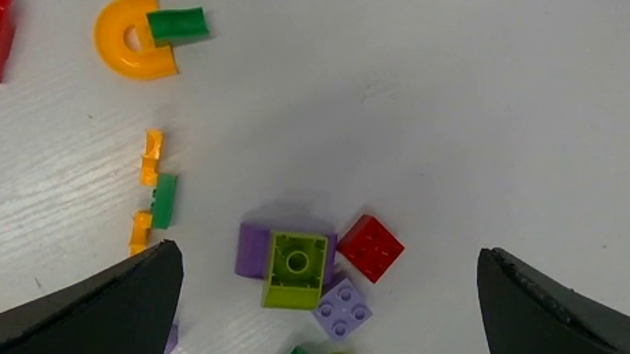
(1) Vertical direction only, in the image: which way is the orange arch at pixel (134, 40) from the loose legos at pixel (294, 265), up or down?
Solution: up
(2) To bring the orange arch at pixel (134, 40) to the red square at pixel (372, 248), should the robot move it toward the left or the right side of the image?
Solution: right
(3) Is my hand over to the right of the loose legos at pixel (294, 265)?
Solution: Yes.
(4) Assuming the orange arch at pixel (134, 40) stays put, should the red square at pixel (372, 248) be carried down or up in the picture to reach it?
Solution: up
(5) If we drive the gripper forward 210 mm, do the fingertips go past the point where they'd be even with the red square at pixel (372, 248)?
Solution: Yes.
